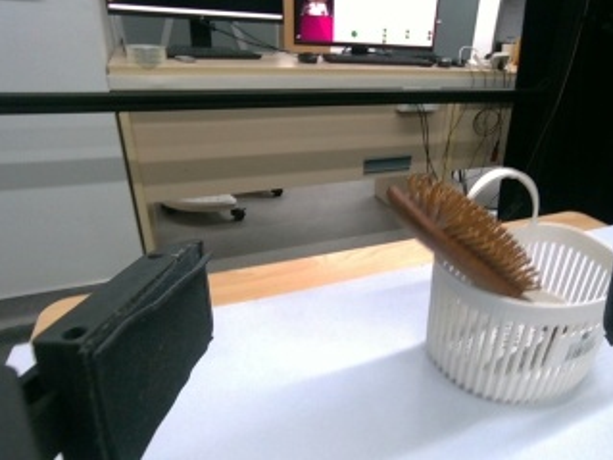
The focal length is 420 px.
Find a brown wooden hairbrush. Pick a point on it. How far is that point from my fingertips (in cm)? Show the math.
Where the fingertips would meet: at (398, 256), depth ≈ 11.4 cm
Brown wooden hairbrush: at (452, 224), depth ≈ 25.9 cm
Forward = object depth - fingertip depth = 25.9 - 11.4 = 14.5 cm
Right of the fingertips ≈ 4.6 cm
Down from the fingertips ≈ -1.1 cm
Total distance = √(forward² + right² + down²) = √(14.5² + 4.6² + (-1.1)²) = 15.3 cm
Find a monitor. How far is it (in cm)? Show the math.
Pixel: (360, 24)
Edge pixels: (294, 25), (435, 25)
Size in the image = 435 - 294 = 141 px
True size ≈ 61.0 cm
Distance from the camera = focal length × true size / size in the image = 420 × 61.0 / 141 = 181.7 cm
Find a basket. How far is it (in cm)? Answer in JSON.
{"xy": [512, 347], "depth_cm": 29.7}
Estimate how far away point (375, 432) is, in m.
0.299
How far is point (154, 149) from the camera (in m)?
1.283
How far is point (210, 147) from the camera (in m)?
1.350
